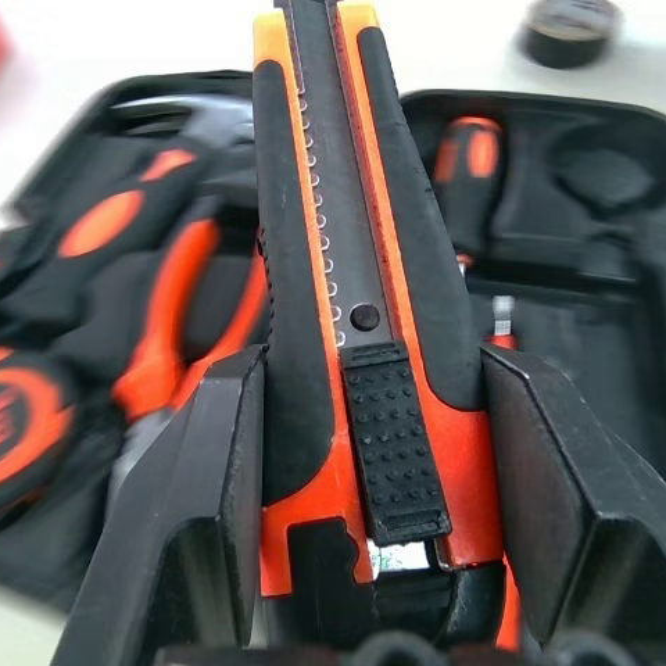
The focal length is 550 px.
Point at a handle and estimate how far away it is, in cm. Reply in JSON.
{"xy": [132, 218], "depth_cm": 23.5}
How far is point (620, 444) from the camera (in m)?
0.065
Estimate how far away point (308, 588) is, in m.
0.079
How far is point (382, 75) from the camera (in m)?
0.122
